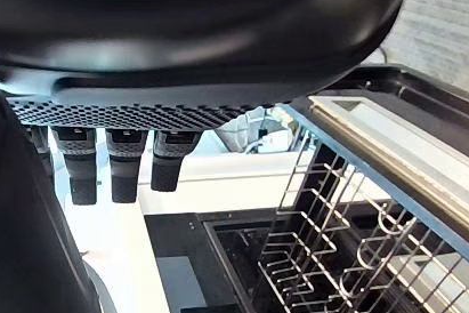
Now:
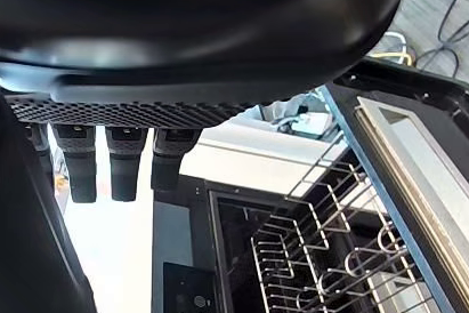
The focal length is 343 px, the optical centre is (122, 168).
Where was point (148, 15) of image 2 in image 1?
on the gripper
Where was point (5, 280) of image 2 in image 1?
on the gripper
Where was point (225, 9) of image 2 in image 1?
on the gripper
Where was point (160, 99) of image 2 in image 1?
on the gripper
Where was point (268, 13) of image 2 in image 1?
on the gripper
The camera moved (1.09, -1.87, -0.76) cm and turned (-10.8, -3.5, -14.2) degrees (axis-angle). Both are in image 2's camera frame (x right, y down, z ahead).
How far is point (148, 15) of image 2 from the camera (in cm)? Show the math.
In image 1: it moves with the camera, so can't triangulate
Depth by eye ≈ 4.8 cm
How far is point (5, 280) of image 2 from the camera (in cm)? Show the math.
In image 1: it moves with the camera, so can't triangulate
Depth by eye ≈ 5.9 cm
